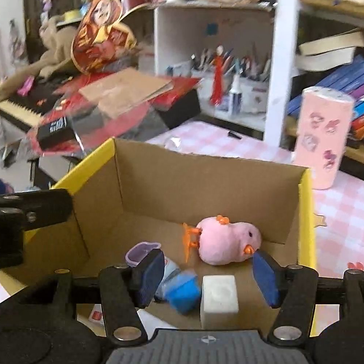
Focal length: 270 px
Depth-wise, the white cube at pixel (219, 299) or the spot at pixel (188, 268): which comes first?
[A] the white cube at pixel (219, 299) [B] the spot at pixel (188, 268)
[A] the white cube at pixel (219, 299)
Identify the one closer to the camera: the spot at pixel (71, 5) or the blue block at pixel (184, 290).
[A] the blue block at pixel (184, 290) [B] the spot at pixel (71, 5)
[A] the blue block at pixel (184, 290)
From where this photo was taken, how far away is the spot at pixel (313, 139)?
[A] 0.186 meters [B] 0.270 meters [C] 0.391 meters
[C] 0.391 meters
